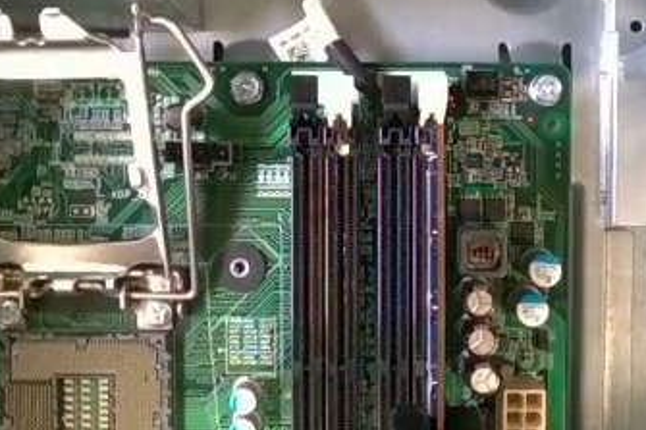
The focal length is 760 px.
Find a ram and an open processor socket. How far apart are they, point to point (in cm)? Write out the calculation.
Ram: at (429, 245), depth ~ 17.2 cm
Open processor socket: at (85, 419), depth ~ 18.6 cm
Difference in the image plane ~ 9.4 cm
Depth difference = 18.6 - 17.2 = 1.4 cm
Total distance = sqrt(difference in the image plane**2 + depth difference**2) = sqrt(9.4**2 + 1.4**2) = 9.5 cm
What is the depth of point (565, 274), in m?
0.19
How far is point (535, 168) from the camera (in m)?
0.19
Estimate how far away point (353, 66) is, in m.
0.18
